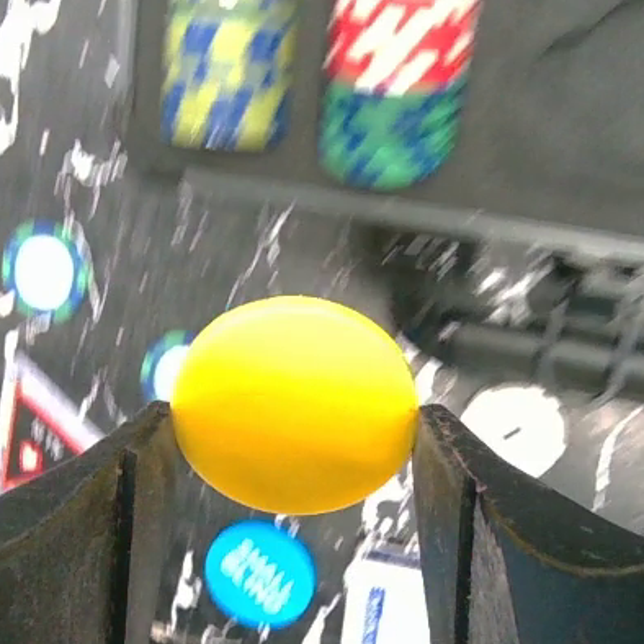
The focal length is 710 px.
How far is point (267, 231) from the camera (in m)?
0.283
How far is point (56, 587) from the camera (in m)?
0.080
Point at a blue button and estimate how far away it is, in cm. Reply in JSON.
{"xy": [260, 567], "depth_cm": 31.4}
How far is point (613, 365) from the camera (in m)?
0.244
